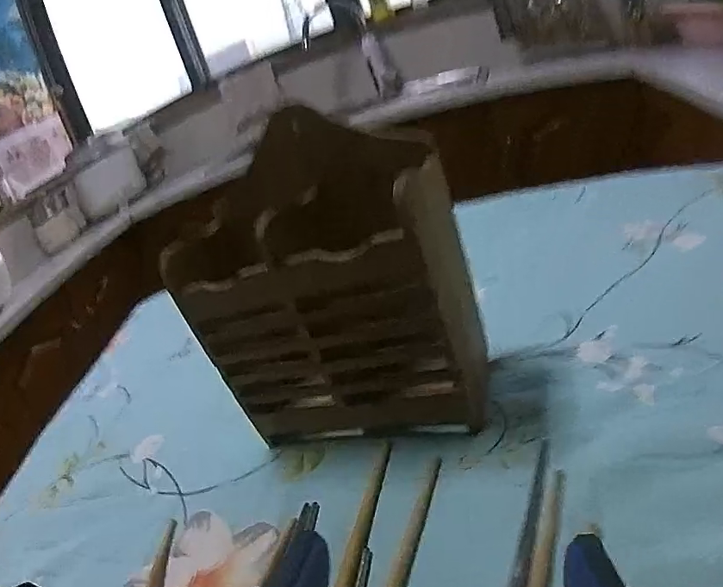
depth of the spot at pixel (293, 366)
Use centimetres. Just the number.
27.9
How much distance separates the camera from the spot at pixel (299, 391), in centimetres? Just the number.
28.7
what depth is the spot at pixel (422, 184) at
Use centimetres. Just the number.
22.7
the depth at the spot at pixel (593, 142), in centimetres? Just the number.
112.9
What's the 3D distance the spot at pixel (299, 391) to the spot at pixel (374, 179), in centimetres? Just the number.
12.0
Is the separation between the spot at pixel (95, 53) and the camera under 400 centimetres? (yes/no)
Yes.
